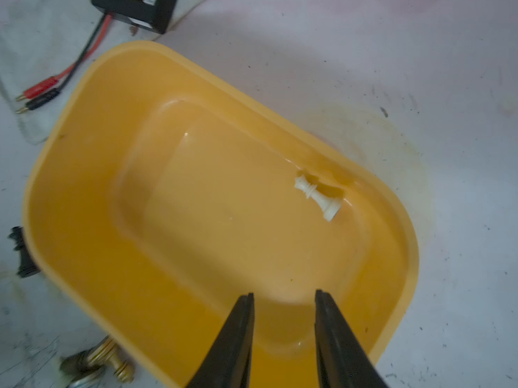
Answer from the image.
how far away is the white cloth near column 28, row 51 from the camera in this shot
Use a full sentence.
The white cloth near column 28, row 51 is at a depth of 0.24m.

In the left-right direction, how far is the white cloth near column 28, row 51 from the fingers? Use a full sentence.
Lining my fingers up with the white cloth near column 28, row 51 takes a sideways move of 0.26m to the left.

